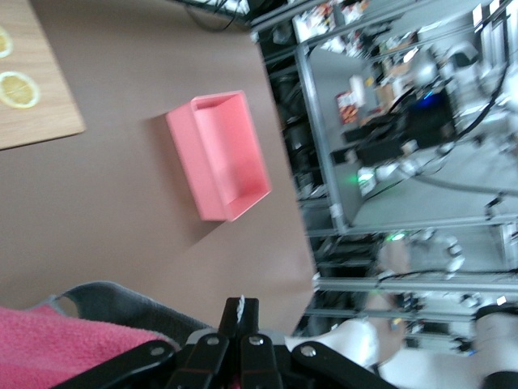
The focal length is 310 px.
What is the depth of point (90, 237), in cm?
60.2
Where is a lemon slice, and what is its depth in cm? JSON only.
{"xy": [18, 90], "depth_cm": 51.2}
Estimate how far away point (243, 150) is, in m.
1.008
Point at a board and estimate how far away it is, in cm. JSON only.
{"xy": [40, 90], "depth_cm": 54.5}
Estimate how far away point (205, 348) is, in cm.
11.3
